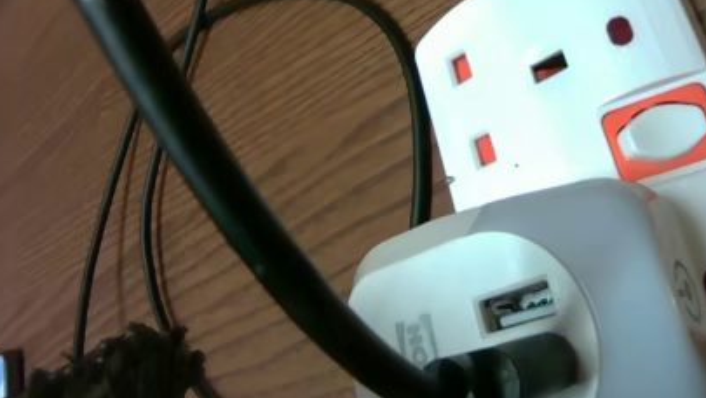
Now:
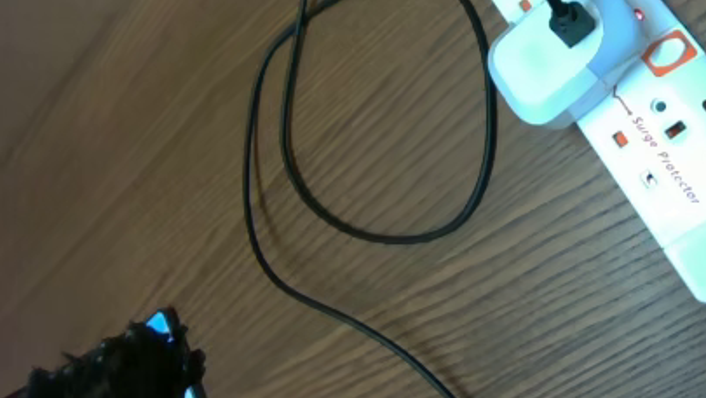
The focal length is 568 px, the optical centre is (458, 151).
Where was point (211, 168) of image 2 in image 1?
[83, 192]
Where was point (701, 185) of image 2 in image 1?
out of view
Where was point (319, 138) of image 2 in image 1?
[190, 213]
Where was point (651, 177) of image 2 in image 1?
out of view
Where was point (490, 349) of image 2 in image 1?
out of view
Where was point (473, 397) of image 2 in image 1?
out of view
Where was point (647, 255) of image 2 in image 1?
out of view
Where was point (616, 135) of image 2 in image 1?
out of view
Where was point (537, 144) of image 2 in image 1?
hidden
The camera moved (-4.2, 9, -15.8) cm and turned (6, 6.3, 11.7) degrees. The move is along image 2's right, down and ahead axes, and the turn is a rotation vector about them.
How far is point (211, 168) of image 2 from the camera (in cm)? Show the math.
Same point in image 1: (83, 192)
Lens distortion: small
Without the rotation = (83, 192) rotated by (-6, -6.3, -11.7) degrees = (2, 349)
Disparity in x = 2 − 211 = -209 px
Pixels from centre = 2 − 458 = -456 px
Depth = (focal length × move right − pixels from centre × move ahead) ÷ disparity = (568 × (-4.2) − (-456) × (-15.8)) ÷ (-209) = (-2385.6 − 7204.8) ÷ (-209) = -9590.4 ÷ (-209) = 45.9 cm
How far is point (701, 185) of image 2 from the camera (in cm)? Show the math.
Same point in image 1: out of view, so can't triangulate
Estimated depth ≈ 24.4 cm
